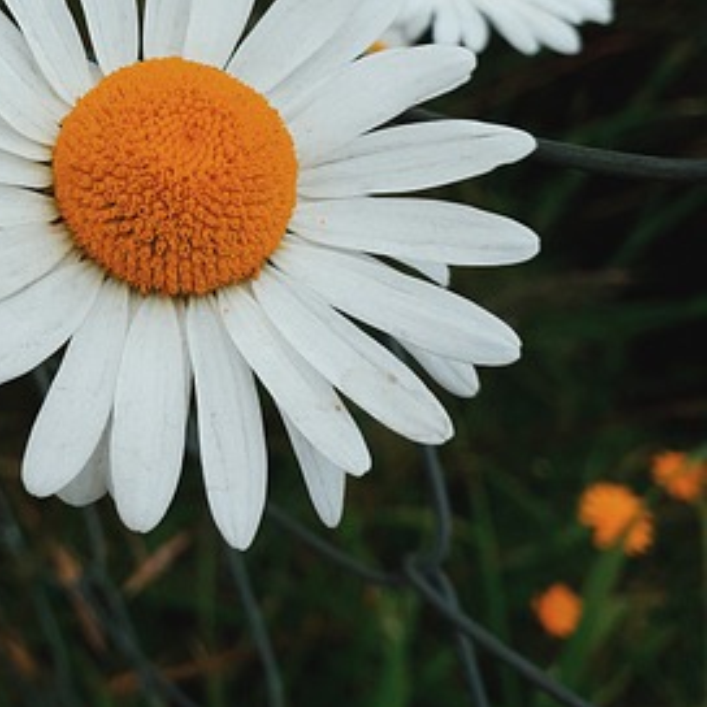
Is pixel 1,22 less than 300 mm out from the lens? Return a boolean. true
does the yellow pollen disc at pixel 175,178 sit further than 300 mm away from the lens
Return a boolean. false
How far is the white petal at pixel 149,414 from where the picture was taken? Roughly 163 mm from the viewpoint.
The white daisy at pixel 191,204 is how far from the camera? 169 mm or so.
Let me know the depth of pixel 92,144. 171 mm from the camera.
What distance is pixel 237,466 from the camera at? Around 160 mm.
